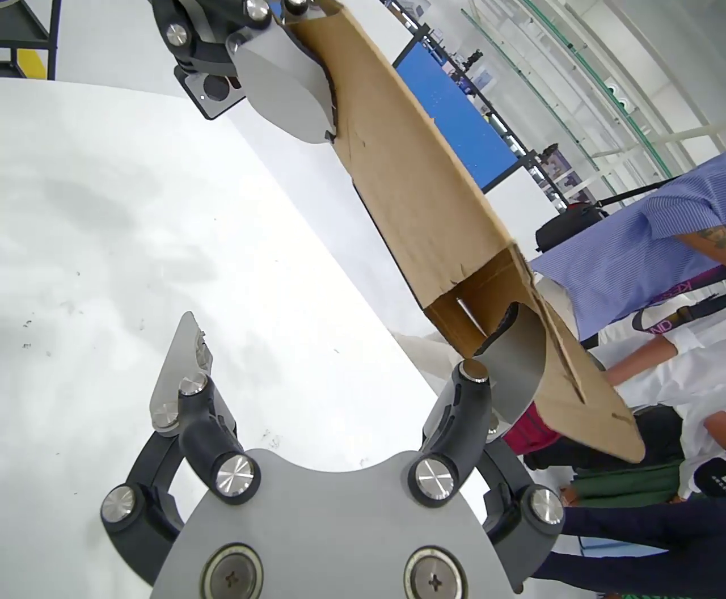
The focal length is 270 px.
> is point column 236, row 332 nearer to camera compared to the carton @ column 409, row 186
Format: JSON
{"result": false}
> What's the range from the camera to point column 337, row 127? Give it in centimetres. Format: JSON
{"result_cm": 12.3}
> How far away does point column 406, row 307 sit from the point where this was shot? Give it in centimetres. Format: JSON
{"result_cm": 189.9}
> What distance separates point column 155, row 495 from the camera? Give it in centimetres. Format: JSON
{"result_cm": 7.1}
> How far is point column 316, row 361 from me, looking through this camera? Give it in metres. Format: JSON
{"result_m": 0.394}
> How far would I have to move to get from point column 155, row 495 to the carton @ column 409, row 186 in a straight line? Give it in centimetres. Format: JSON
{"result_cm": 12.7}
